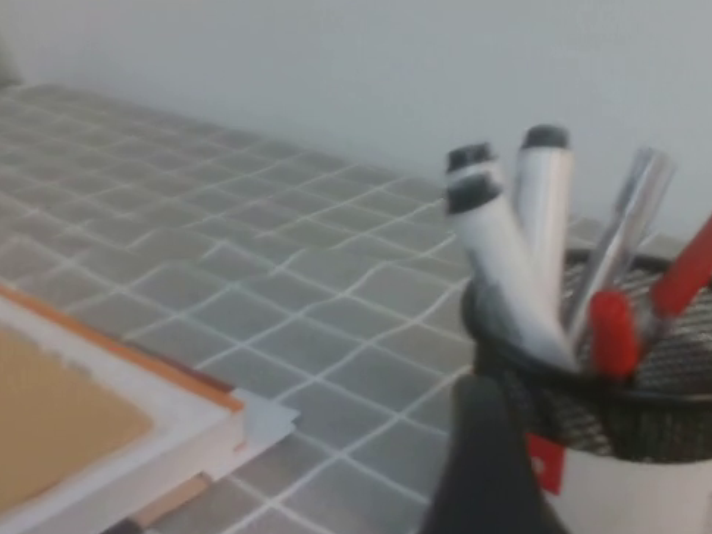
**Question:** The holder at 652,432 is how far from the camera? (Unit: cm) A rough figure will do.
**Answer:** 23

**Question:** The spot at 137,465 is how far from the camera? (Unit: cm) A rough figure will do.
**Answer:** 31

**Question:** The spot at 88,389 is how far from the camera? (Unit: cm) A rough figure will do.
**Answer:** 35

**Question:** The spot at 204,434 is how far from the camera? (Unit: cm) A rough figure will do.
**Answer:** 33

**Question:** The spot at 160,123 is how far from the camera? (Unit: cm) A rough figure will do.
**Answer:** 82

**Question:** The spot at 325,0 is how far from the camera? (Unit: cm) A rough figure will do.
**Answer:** 69

